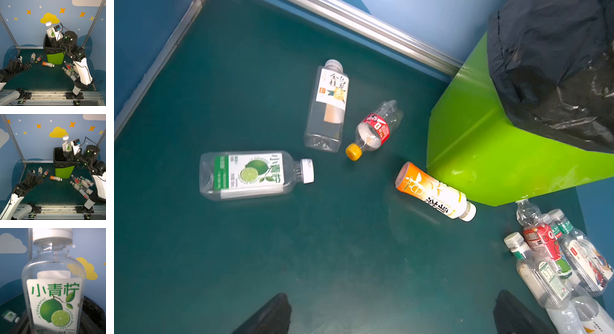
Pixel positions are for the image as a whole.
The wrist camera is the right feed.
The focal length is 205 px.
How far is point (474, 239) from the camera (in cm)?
48.3
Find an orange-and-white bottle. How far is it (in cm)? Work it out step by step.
Pixel: (433, 191)
Endpoints: (430, 205), (443, 182)
Span in pixels = √((443 - 430)² + (205 - 182)²) = 26 px
Actual span ≈ 5.1 cm
Depth = focal length · actual span / span in pixels = 205 · 5.1 / 26 = 40.2 cm
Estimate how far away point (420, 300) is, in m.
0.393
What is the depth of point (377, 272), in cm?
38.0
